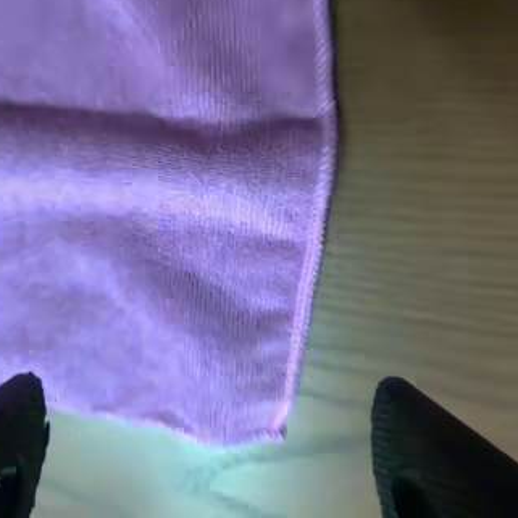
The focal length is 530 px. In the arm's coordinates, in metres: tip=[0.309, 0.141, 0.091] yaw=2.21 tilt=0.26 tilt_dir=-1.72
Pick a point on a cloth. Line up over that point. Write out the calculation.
Cloth: at (13, 120)
Spot straight below the gripper: (258, 251)
Offset right in the picture: about -0.096 m
Offset up in the picture: about 0.047 m
Picture right, in the arm's axes = (cos(yaw), sin(yaw)) = (cos(2.21), sin(2.21)) = (-0.597, 0.803)
Picture up, in the arm's axes = (-sin(yaw), cos(yaw)) = (-0.803, -0.597)
Move = offset right * picture right + offset up * picture up = -0.096 * (-0.597, 0.803) + 0.047 * (-0.803, -0.597) = (0.020, -0.105) m
Goal = tip + move = (0.309, 0.141) + (0.020, -0.105) = (0.329, 0.036) m
Distance to move = sqrt(0.020^2 + (-0.105)^2) = 0.107 m
Already lined up (within 0.02 m)? 0.107 >= 0.02, so no
